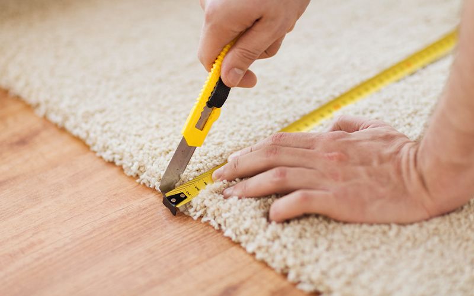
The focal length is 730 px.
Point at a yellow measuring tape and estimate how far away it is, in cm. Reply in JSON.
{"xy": [341, 101], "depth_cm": 59.4}
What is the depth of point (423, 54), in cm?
66.7
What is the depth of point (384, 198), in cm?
44.8
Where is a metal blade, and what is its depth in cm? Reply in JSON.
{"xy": [182, 157], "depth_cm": 49.7}
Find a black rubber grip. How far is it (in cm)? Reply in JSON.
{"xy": [218, 95], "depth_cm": 48.5}
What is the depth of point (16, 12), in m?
0.83
